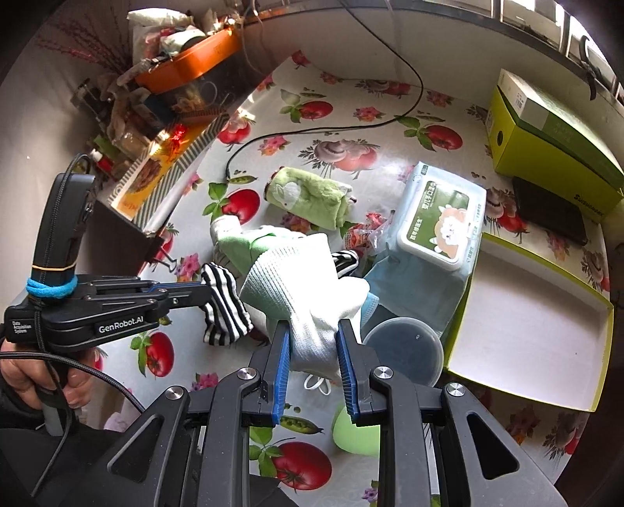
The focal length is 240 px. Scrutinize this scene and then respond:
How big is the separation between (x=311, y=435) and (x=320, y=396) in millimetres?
47

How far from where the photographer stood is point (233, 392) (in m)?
0.069

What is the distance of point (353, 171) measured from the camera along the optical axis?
32.1cm

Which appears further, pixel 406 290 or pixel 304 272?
pixel 406 290

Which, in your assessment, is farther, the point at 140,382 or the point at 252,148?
the point at 252,148

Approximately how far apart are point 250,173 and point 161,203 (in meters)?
0.217

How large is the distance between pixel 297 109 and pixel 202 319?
1.384ft

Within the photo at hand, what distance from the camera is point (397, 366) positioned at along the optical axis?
170mm

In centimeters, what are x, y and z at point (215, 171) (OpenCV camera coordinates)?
(-17.4, -16.9, 38.7)

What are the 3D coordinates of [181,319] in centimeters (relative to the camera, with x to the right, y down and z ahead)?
(-18.2, 7.6, 29.7)

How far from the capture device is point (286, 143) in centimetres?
37.8

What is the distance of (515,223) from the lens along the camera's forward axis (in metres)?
0.237

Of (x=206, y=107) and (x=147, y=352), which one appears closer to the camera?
(x=147, y=352)

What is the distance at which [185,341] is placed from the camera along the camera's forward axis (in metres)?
0.283

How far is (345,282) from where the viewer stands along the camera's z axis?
5.17 inches

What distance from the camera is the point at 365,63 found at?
37.0cm

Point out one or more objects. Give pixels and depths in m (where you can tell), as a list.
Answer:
- open box tray [527, 332]
- white knit glove [300, 289]: 0.117 m
- striped sock [224, 308]: 0.212 m

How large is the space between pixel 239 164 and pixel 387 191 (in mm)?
256
